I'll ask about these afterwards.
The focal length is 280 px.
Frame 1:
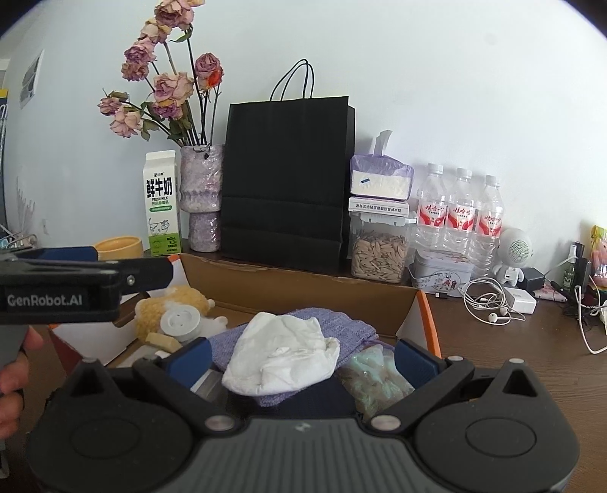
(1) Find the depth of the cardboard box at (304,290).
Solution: 0.340 m
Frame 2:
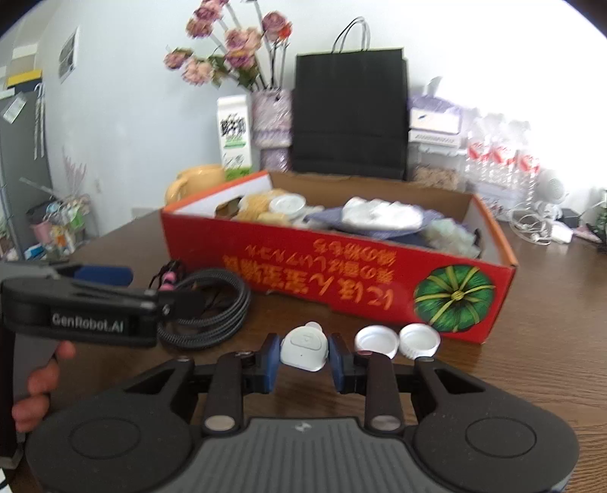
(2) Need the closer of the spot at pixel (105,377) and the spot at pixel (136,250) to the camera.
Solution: The spot at pixel (105,377)
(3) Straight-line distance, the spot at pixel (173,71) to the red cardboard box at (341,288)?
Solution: 1.044 m
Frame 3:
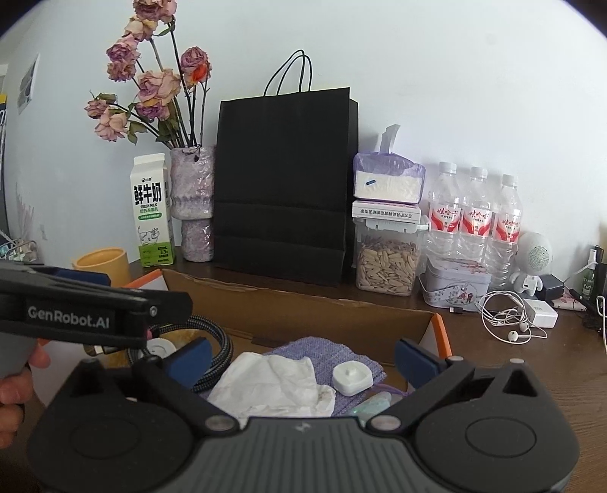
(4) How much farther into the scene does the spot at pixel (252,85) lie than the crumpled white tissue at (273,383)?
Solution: 0.335 m
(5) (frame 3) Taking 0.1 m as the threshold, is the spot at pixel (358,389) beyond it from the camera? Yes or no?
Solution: Yes
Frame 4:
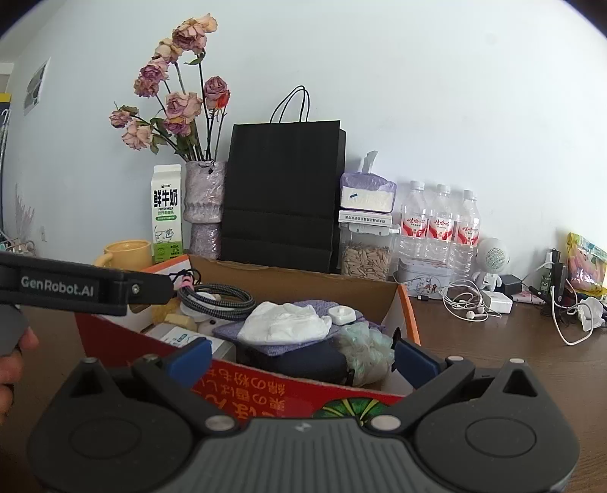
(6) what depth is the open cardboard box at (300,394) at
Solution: 0.166 m
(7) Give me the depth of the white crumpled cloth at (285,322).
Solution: 0.225 m
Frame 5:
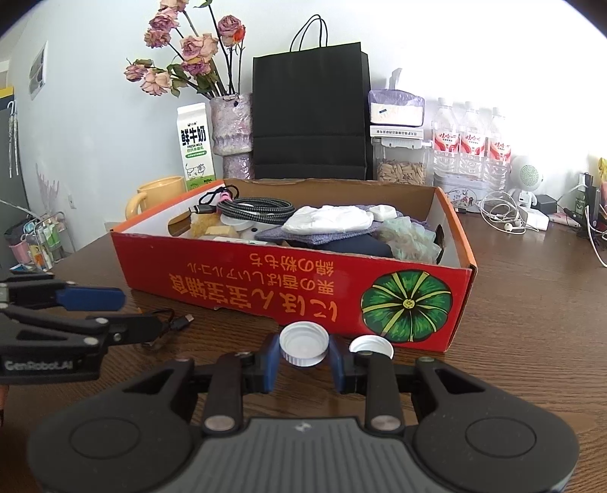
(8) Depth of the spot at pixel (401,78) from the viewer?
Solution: 0.402 m
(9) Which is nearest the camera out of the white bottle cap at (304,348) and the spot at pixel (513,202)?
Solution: The white bottle cap at (304,348)
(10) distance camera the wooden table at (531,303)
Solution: 0.218 m
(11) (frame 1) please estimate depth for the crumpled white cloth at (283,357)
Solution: 0.178 m
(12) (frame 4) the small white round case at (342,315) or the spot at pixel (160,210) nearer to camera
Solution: The small white round case at (342,315)
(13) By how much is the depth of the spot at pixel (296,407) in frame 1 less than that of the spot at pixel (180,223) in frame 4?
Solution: 0.446 m
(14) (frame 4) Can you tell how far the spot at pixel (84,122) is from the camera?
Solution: 0.806 m
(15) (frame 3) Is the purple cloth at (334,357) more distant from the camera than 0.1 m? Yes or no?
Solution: Yes
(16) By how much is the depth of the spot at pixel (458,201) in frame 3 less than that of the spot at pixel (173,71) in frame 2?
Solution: 0.314 m
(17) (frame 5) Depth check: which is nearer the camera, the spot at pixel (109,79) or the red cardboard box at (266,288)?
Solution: The red cardboard box at (266,288)
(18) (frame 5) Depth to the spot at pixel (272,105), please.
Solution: 0.532 m
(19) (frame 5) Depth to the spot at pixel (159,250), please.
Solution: 0.223 m
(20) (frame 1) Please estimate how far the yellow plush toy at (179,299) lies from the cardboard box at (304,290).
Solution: 0.146 m
